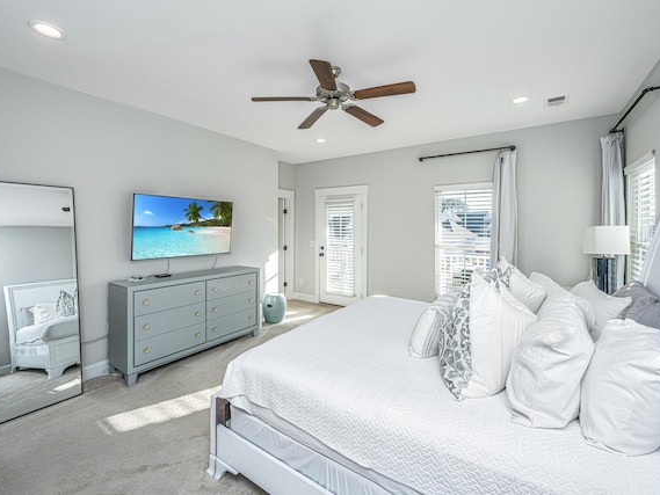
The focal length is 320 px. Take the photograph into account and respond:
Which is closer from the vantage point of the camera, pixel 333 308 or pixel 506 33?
pixel 506 33

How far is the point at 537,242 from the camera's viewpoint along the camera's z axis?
12.7 feet

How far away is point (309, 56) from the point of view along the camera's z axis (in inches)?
86.3

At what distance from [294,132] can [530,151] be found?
2.83 m

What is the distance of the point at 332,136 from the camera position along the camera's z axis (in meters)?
4.05

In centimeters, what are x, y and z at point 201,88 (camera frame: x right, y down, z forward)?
(-110, -135, 266)

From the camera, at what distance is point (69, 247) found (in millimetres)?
2576

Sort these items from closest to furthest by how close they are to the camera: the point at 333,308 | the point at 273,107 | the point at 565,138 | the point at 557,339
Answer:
the point at 557,339 < the point at 273,107 < the point at 565,138 < the point at 333,308

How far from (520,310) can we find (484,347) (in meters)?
0.26

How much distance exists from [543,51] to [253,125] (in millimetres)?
2695

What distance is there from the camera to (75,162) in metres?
2.69

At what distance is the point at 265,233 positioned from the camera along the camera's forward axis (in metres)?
4.59

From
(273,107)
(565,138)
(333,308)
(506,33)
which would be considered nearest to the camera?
(506,33)

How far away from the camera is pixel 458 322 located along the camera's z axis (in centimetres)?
147

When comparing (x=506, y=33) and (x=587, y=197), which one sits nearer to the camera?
(x=506, y=33)

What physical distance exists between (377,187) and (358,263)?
1.26 metres

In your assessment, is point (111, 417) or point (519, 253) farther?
point (519, 253)

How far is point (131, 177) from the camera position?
3068 millimetres

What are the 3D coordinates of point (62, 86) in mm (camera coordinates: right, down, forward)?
(-2250, -1352, 2581)

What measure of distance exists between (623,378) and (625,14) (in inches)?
81.6

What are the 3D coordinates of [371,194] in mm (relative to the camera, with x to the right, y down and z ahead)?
(643, -836, 5000)

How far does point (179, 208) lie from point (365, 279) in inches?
118

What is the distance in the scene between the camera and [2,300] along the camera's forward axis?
2.22 meters
